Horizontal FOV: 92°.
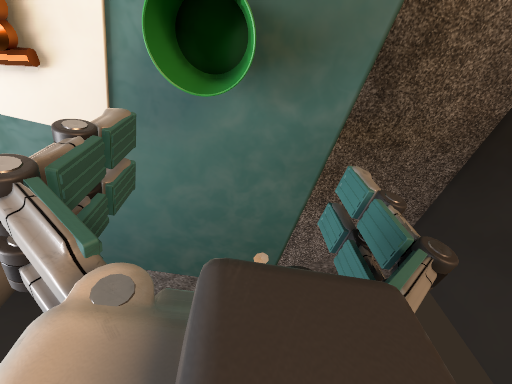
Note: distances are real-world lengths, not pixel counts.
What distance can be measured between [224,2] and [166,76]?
111mm

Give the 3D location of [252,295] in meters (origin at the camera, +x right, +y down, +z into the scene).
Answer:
(0.000, 0.012, 0.030)

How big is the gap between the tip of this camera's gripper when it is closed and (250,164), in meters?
0.21

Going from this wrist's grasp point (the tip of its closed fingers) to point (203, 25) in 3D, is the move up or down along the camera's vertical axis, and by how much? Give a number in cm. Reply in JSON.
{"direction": "up", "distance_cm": 16.3}

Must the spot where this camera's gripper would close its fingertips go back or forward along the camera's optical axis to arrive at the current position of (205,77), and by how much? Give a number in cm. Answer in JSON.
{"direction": "forward", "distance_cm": 11.5}

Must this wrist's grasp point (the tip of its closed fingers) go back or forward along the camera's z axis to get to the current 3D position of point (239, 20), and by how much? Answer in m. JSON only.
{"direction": "forward", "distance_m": 0.105}

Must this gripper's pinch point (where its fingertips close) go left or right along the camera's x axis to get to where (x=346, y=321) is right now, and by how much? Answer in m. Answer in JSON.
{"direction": "right", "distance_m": 0.020}

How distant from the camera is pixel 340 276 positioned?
0.04 meters

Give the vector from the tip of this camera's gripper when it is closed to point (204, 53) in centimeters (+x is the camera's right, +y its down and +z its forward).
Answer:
(-4.7, -14.2, 12.1)

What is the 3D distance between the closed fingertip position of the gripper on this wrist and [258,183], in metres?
0.23

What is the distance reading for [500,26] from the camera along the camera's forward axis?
0.94 m

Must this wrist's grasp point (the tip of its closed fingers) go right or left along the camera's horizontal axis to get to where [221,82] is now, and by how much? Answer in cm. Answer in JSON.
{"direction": "left", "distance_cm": 2.5}

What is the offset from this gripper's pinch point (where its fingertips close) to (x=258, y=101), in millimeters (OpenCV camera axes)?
(12, -104, 160)

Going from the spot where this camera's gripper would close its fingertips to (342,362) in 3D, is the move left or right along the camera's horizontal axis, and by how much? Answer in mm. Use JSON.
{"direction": "right", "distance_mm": 18}

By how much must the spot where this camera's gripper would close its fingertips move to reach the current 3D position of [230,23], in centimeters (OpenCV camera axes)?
(-1.7, -16.5, 10.6)

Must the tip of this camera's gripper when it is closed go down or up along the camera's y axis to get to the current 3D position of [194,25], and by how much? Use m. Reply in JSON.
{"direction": "up", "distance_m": 0.163}

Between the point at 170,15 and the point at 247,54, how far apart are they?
80mm

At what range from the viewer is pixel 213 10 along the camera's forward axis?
249mm

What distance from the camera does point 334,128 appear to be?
0.33 meters

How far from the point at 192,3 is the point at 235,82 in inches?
4.35
